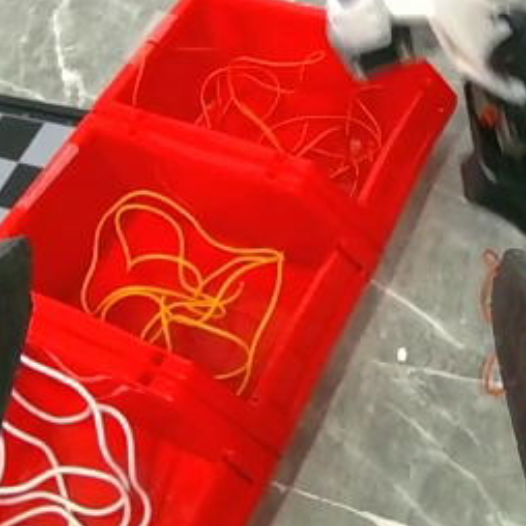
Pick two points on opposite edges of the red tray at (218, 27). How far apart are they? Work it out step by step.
True size ≈ 18.1 cm
Edges: (154, 34), (422, 164)
Size in pixels = √((422 − 154)² + (164 − 34)²) = 298 px
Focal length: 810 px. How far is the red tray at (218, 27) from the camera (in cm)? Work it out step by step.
Depth = focal length × true size ÷ size in pixels = 810 × 18.1 ÷ 298 = 49.2 cm
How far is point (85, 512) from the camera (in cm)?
39.1
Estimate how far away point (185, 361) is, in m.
0.358
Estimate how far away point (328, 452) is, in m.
0.403
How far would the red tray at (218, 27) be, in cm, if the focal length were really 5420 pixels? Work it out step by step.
Depth = focal length × true size ÷ size in pixels = 5420 × 18.1 ÷ 298 = 329.2 cm
